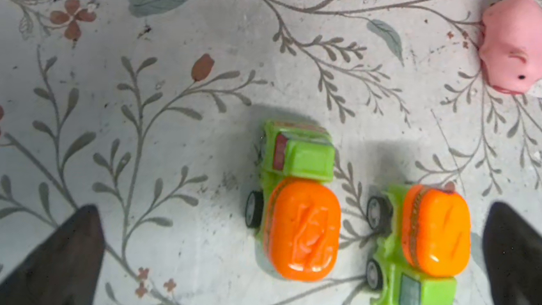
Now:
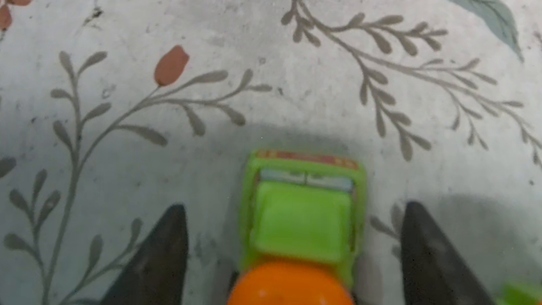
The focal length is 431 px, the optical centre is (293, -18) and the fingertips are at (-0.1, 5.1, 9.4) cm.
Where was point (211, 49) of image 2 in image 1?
[229, 56]
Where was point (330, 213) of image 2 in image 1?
[320, 153]
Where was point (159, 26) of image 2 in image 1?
[193, 40]
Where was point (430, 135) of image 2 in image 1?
[355, 108]
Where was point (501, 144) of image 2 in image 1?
[390, 112]
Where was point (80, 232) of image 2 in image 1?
[147, 177]
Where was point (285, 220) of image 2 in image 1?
[306, 158]
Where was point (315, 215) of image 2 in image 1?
[321, 155]
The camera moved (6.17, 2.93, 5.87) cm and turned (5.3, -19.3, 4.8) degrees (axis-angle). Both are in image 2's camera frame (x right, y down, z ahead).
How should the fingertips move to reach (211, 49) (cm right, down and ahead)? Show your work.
Same point in image 1: (229, 56)
Lens distortion: small
Corrected for the turn = (229, 56) rotated by (-5.3, 19.3, -4.8) degrees = (384, 98)
Parallax in x = 384 - 211 = 173 px
Pixels from centre = 384 - 293 = 91 px
Depth = (focal length * move right - pixels from centre * move ahead) / parallax = (431 * 6.17 - 91 * 5.87) / 173 = (2659.27 - 534.17) / 173 = 2125.1 / 173 = 12.3 cm
Right of the camera = (x - centre x) * depth / focal length = (211 - 293) * 12.3 / 431 = -2.3 cm
Down from the camera = (y - centre y) * depth / focal length = (49 - (-18)) * 12.3 / 431 = 1.9 cm
From the fingertips = (right, down, depth) - fingertips = (-2.3, 1.9, 12.3) - (-0.1, 5.1, 9.4) = (-2.2, -3.2, 2.9) cm
If I closed now, would that point be between the fingertips? no
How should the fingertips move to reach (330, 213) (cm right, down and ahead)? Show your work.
Same point in image 1: (320, 153)
Lens distortion: small
Corrected for the turn = (320, 153) rotated by (-5.3, 19.3, -4.8) degrees = (499, 210)
Parallax in x = 499 - 330 = 169 px
Pixels from centre = 499 - 293 = 206 px
Depth = (focal length * move right - pixels from centre * move ahead) / parallax = (431 * 6.17 - 206 * 5.87) / 169 = (2659.27 - 1209.22) / 169 = 1450.05 / 169 = 8.6 cm
Right of the camera ~ 0.7 cm
Down from the camera ~ 4.3 cm
From the fingertips = (right, down, depth) - fingertips = (0.7, 4.3, 8.6) - (-0.1, 5.1, 9.4) = (0.8, -0.8, -0.8) cm
If I closed now, would that point be between the fingertips? maybe
